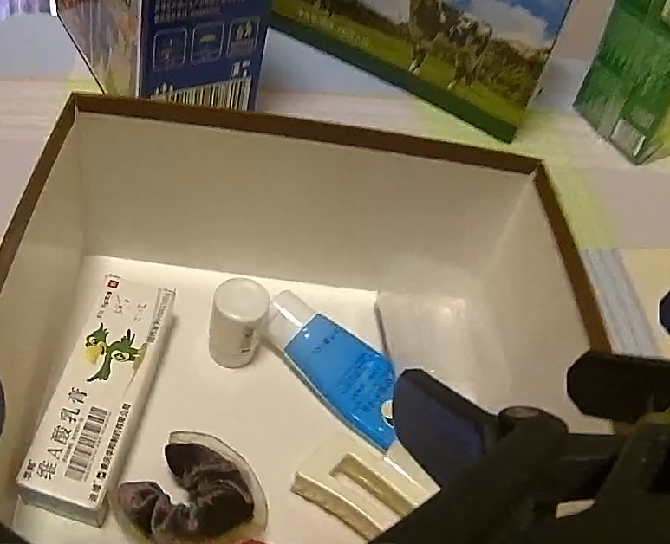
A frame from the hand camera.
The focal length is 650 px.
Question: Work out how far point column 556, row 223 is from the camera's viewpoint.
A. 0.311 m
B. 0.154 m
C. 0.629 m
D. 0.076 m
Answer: A. 0.311 m

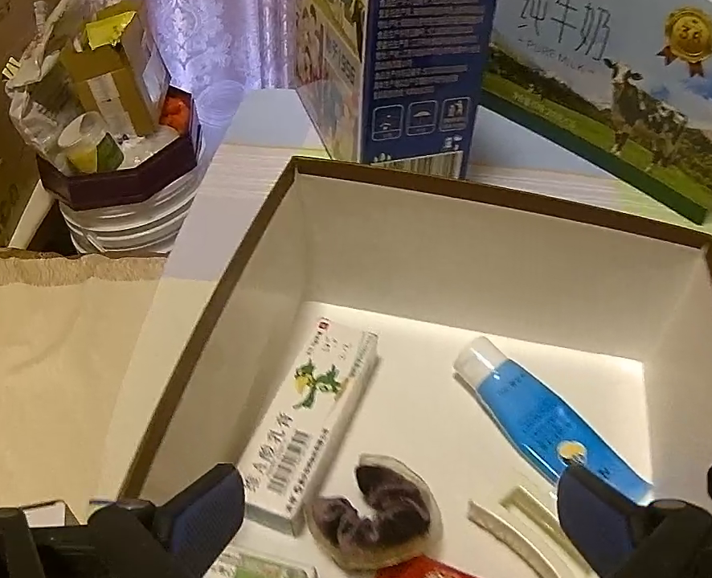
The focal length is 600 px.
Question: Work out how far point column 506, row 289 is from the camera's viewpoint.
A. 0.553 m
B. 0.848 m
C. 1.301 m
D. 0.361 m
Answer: D. 0.361 m

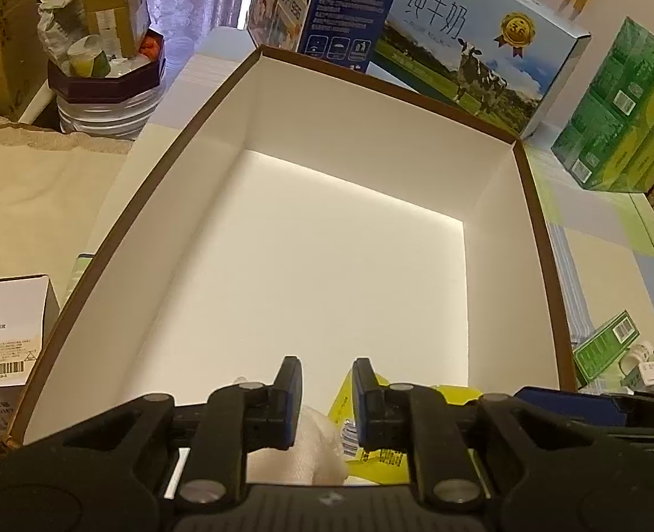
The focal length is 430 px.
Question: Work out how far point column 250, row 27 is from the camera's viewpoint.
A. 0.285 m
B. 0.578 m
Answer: B. 0.578 m

